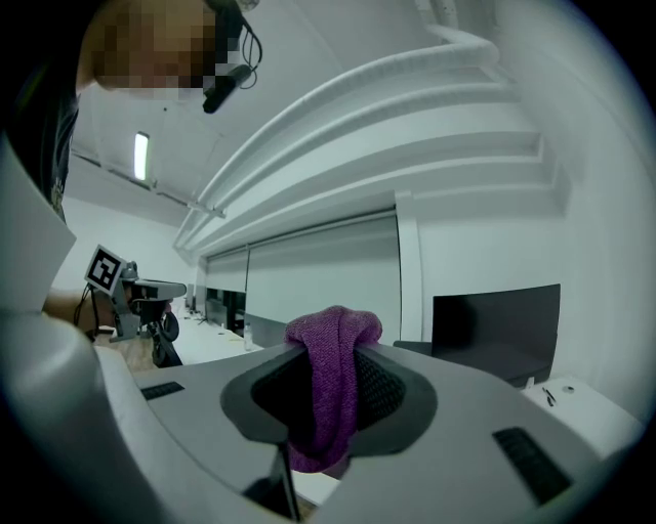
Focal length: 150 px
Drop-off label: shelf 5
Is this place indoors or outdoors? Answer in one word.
Indoors
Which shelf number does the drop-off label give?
The drop-off label gives shelf 5.
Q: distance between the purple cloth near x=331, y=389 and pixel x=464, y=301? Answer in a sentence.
They're about 539 millimetres apart.
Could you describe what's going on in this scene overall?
This is a wide fisheye view of a bright, mostly white room with pipes running near the ceiling. A purple cloth is draped over a dark gray piece in the foreground, with a black screen standing behind it on the right. A person with a blurred face leans in at the upper left, near a device carrying a black-and-white square marker.
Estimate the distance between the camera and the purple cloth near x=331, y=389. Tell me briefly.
About 79 millimetres.
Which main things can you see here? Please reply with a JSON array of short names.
["cloth", "monitor", "person", "ceiling light", "pipes", "black-and-white square marker", "desk"]
